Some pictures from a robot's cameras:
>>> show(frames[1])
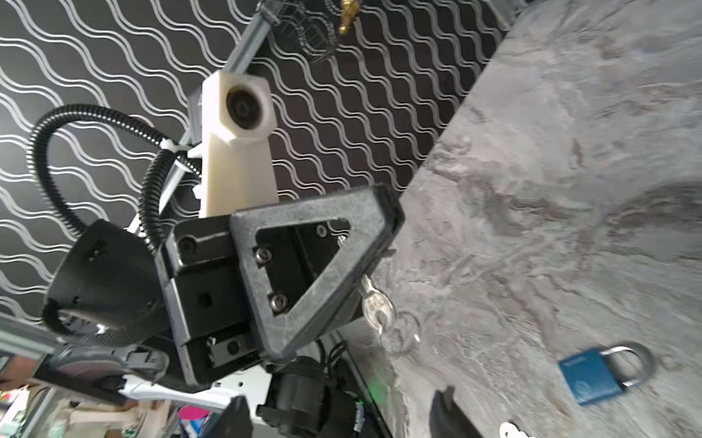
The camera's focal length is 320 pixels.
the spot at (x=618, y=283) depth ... 307 millimeters
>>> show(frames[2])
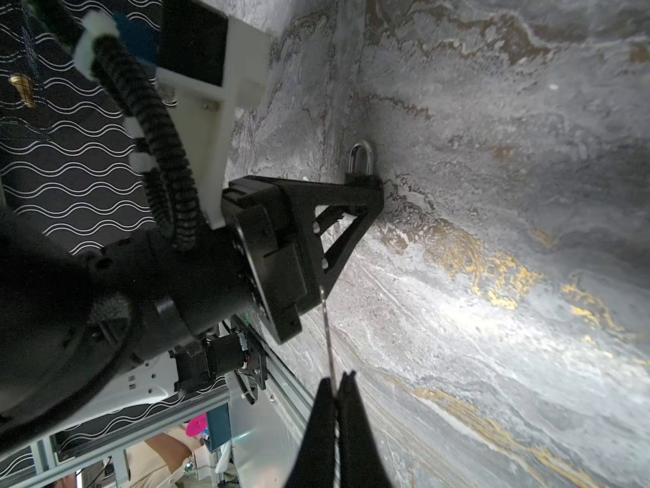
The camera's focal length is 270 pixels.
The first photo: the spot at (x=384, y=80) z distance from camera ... 670 millimeters
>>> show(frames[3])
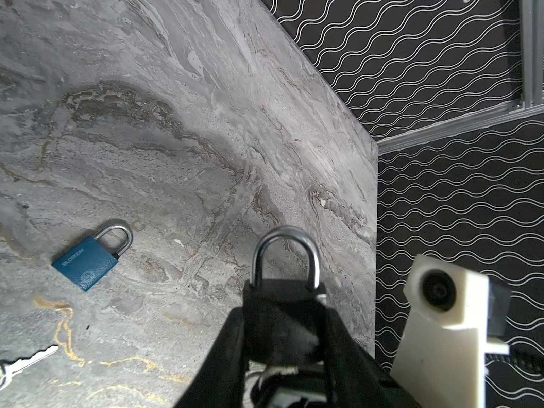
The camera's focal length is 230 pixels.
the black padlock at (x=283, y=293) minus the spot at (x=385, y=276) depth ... -613 millimeters
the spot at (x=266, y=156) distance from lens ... 420 millimeters
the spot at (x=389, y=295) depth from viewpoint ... 674 millimeters
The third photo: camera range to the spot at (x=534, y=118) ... 541 millimeters
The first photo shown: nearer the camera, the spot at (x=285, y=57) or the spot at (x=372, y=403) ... the spot at (x=372, y=403)
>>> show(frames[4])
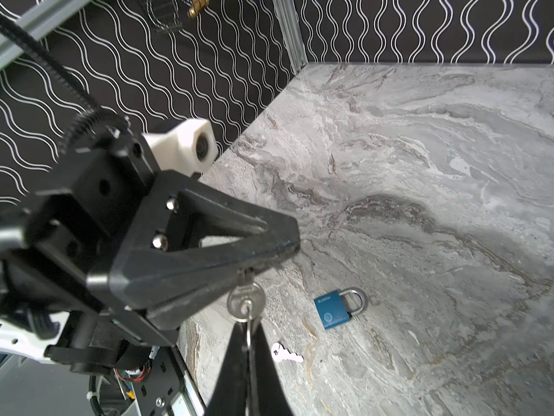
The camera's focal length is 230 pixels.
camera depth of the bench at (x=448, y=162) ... 393 millimeters
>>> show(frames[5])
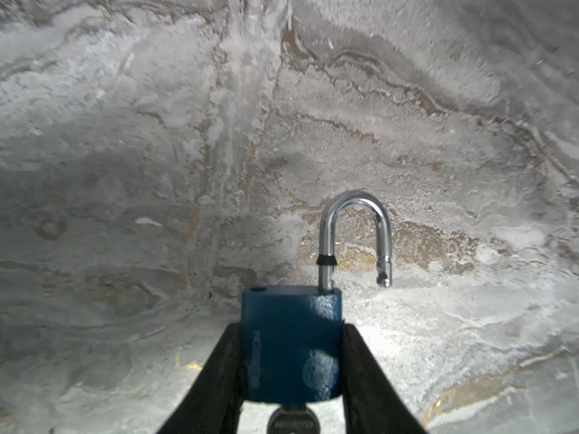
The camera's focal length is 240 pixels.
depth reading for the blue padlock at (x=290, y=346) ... 85 millimeters
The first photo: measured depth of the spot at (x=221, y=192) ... 168 millimeters
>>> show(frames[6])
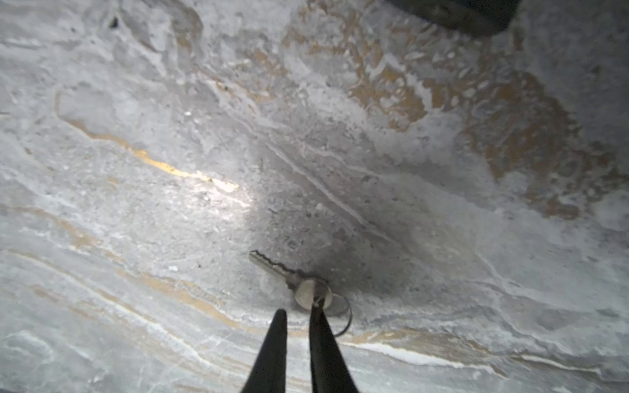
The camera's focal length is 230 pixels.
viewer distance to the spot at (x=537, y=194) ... 88 millimeters
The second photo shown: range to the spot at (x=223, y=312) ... 138 millimeters
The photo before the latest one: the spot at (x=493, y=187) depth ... 167 millimeters
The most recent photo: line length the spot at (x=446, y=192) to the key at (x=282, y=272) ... 70 millimeters
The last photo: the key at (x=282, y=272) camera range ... 100 millimeters
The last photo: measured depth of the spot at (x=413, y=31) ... 71 millimeters
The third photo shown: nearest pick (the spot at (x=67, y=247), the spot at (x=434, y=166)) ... the spot at (x=67, y=247)
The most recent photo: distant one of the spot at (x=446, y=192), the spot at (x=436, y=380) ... the spot at (x=436, y=380)
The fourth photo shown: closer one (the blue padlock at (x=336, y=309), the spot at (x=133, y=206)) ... the spot at (x=133, y=206)
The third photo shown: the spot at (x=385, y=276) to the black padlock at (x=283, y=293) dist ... 728 millimeters
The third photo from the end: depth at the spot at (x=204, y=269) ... 96 millimeters
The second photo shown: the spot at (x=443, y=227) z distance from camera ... 152 millimeters
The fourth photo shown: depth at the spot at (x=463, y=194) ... 360 millimeters
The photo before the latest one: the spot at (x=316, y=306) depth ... 86 millimeters
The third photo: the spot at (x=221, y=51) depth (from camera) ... 372 millimeters
